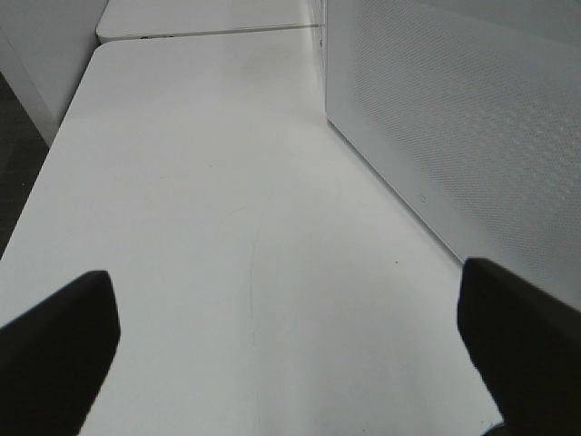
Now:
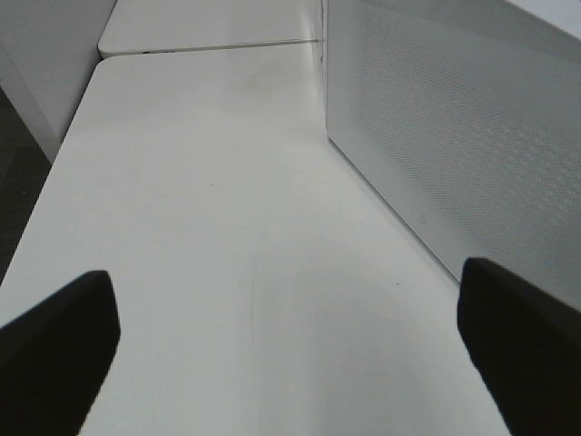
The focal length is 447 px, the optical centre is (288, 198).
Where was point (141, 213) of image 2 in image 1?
[142, 197]
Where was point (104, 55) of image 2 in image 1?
[102, 40]
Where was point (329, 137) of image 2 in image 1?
[329, 120]
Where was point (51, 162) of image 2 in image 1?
[48, 145]
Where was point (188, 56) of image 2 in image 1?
[187, 41]
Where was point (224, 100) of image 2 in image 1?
[224, 85]
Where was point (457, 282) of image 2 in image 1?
[461, 264]
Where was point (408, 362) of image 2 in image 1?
[412, 342]
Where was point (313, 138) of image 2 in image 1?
[315, 123]
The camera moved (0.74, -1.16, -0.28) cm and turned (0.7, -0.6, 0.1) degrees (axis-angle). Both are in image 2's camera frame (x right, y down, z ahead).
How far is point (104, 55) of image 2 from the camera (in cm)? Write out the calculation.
Match in image 1: (102, 40)
Lens distortion: small
Corrected for the turn = (102, 40) rotated by (-0.7, 0.6, -0.1) degrees = (108, 47)
Disparity in y = 47 - 55 = -8 px, too small to triangulate
Depth ≈ 70.0 cm
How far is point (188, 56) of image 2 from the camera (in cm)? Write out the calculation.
Match in image 1: (187, 41)
Lens distortion: small
Corrected for the turn = (187, 41) rotated by (-0.7, 0.6, -0.1) degrees = (192, 48)
Disparity in y = 48 - 56 = -8 px, too small to triangulate
Depth ≈ 67.7 cm
